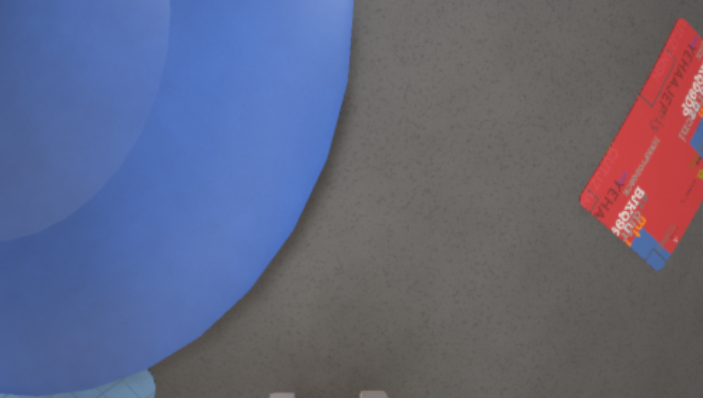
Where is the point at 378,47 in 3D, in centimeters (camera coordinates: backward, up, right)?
(-16.8, 4.8, 0.9)

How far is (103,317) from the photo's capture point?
0.161 meters

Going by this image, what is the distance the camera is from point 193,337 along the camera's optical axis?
161 mm

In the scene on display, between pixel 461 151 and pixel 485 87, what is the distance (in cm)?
2.3

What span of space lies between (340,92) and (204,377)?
112 millimetres

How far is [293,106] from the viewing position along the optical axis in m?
0.153

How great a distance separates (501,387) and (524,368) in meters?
0.011

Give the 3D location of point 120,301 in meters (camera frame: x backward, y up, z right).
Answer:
(-0.161, -0.034, -0.074)

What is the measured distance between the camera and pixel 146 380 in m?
0.180

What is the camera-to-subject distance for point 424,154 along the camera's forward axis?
0.578 feet

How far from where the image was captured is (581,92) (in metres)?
0.178

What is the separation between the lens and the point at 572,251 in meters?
0.189

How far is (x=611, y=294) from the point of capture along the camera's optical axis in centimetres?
19.5
